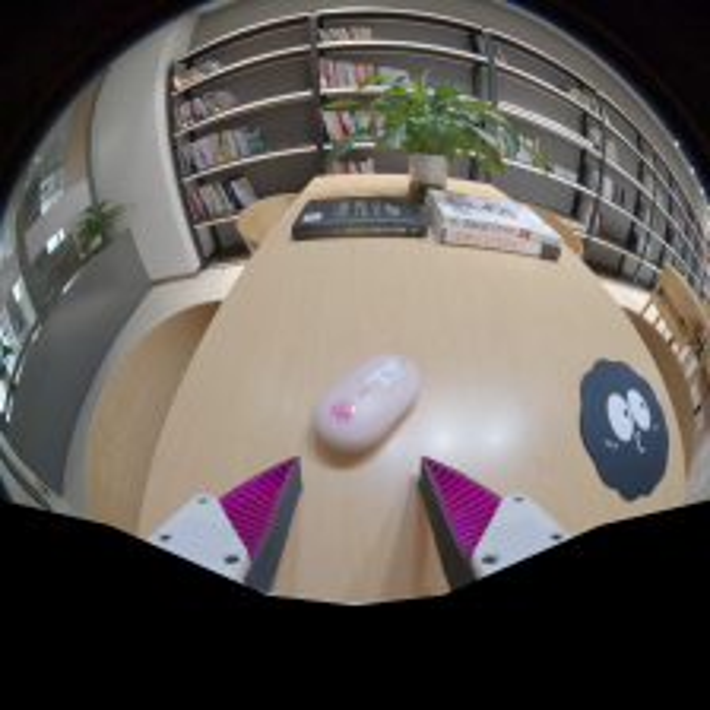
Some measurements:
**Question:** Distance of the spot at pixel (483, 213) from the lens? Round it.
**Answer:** The camera is 17 inches from the spot at pixel (483, 213).

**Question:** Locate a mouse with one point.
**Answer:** (369, 397)

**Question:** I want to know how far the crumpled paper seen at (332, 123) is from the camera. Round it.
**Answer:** This photo doesn't show any crumpled paper.

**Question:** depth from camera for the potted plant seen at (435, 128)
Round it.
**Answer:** That's 15 inches.

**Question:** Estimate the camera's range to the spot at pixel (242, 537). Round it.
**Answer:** The camera is 3 inches from the spot at pixel (242, 537).

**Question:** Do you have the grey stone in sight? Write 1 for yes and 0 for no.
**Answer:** 0

